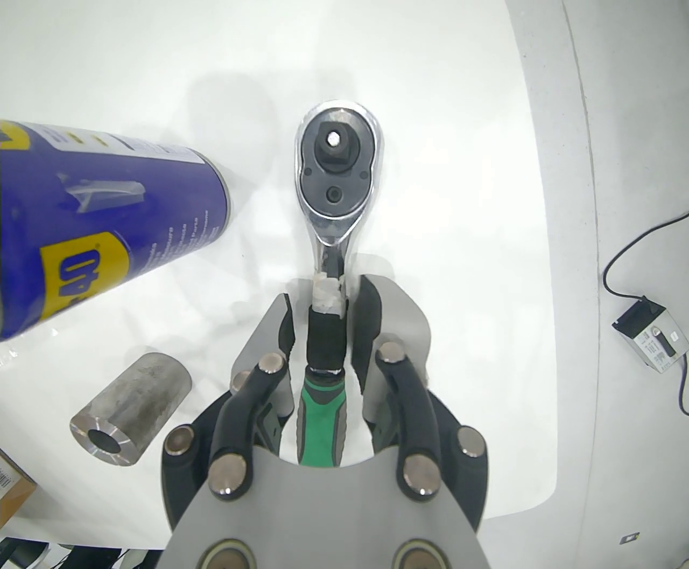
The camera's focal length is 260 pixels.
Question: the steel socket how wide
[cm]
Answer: about 3.6 cm

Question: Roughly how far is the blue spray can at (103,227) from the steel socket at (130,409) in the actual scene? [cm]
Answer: about 11.1 cm

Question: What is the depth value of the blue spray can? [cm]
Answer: about 5.8 cm

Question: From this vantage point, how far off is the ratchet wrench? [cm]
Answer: about 8.8 cm

